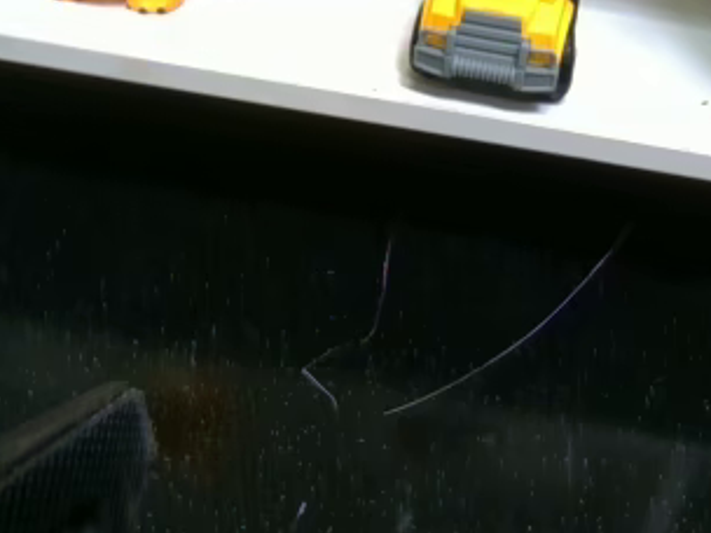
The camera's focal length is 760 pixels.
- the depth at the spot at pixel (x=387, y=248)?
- 37.6 cm
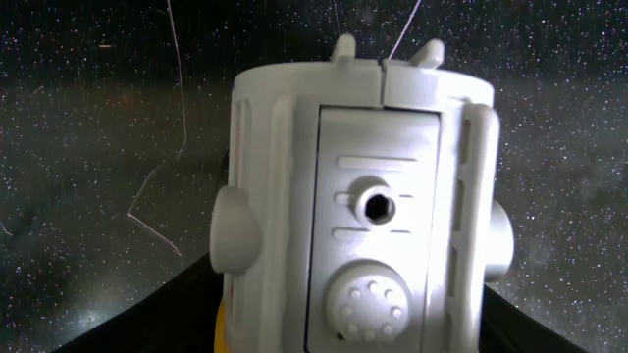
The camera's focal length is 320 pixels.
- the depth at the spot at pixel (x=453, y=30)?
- 11.2 cm
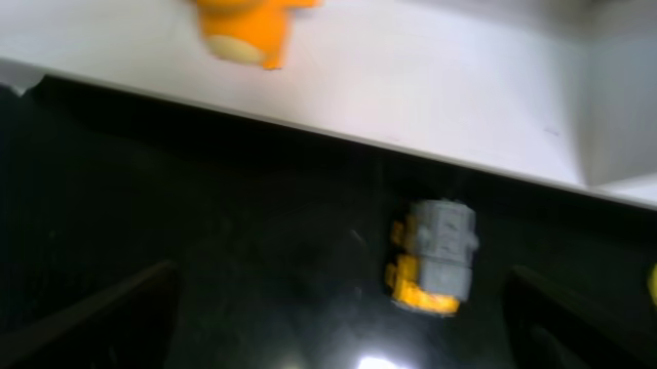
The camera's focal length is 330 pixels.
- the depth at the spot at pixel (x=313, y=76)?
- 27.6 cm
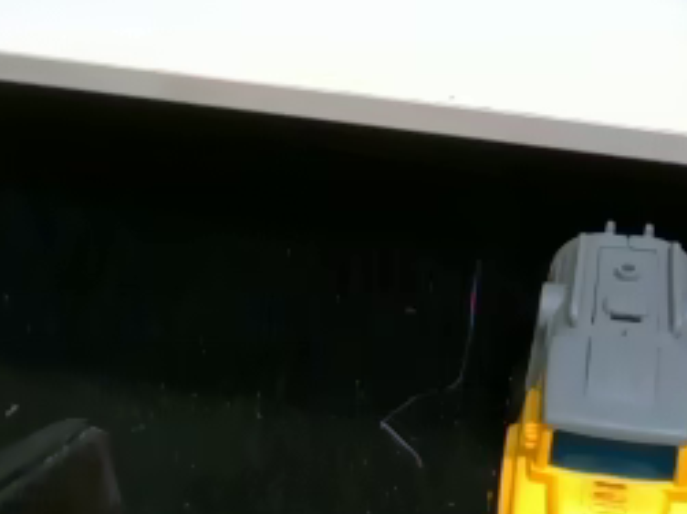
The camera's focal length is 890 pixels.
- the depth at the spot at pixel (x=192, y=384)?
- 33.6 cm
